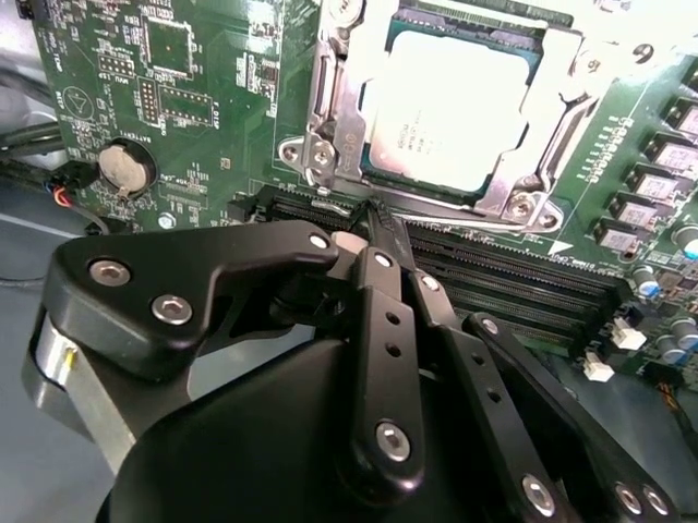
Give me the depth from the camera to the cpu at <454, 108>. 5.1 inches
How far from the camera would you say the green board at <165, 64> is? 5.8 inches
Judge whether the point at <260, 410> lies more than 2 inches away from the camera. yes
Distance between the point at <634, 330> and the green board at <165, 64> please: 7.5 inches
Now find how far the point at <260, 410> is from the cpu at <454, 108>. 4.0 inches
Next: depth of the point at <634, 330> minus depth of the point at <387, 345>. 2.7 inches
